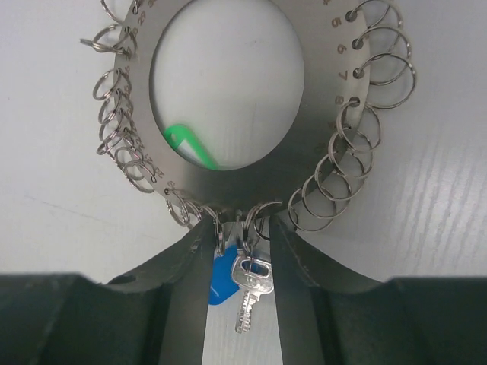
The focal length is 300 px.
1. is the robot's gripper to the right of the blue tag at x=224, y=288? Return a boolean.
true
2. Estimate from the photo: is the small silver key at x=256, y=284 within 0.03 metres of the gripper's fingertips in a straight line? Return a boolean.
false
